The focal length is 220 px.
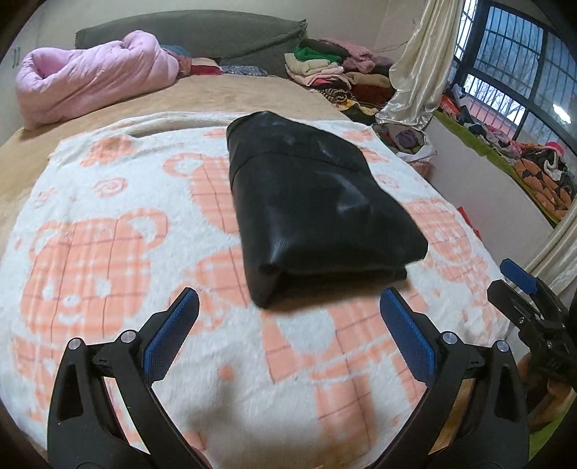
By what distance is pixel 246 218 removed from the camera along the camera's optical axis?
0.710 feet

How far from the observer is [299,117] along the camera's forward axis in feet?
2.355

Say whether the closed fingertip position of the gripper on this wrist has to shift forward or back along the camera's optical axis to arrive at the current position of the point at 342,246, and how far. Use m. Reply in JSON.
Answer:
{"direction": "forward", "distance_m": 0.065}

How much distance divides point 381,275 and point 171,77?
1.281 metres

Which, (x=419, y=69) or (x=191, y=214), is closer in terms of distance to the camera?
(x=191, y=214)

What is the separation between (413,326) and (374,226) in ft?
0.521

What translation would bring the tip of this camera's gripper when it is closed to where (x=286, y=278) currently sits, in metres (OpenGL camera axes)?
(-0.002, -0.019, -0.108)

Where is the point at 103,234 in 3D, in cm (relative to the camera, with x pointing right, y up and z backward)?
(-24.1, -0.7, -21.5)

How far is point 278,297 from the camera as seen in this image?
0.744ft

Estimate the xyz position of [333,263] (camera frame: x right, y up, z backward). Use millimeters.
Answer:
(41, -31, -195)

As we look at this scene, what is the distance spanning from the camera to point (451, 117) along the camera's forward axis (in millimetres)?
1355

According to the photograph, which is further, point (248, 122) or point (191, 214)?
point (248, 122)

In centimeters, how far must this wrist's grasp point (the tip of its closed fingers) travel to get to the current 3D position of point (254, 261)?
6.0

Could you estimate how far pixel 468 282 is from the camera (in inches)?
12.45

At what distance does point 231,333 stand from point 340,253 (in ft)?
0.413

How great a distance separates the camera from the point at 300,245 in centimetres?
18.2

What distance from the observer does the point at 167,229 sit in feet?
0.825

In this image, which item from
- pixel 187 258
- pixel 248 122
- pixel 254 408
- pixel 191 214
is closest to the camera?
pixel 254 408

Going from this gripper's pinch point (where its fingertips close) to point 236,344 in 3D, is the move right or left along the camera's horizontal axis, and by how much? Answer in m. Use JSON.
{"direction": "left", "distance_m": 0.048}

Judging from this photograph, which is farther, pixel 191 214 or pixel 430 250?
pixel 430 250

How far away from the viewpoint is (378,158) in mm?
585

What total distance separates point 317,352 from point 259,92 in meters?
1.100

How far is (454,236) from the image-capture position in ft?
1.336

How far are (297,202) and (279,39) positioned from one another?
2029 millimetres

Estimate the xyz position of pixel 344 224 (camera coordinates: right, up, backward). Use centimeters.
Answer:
(5.4, 0.5, -21.0)

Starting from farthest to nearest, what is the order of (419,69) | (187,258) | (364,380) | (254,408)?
(419,69) → (187,258) → (364,380) → (254,408)

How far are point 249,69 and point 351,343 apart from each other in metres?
1.944
